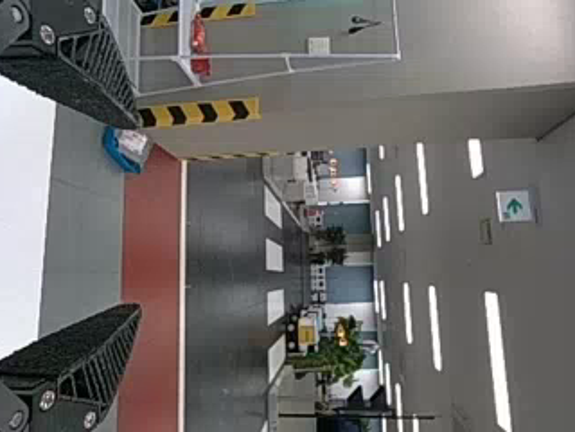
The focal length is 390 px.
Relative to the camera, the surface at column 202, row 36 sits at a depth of 2.14 metres.
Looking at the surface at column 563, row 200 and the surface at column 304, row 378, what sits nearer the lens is the surface at column 563, row 200.
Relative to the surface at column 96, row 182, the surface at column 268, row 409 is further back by 4.19 metres.
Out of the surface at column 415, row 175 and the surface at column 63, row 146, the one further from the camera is the surface at column 415, row 175.
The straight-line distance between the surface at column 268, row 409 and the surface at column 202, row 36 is 5.73 metres.
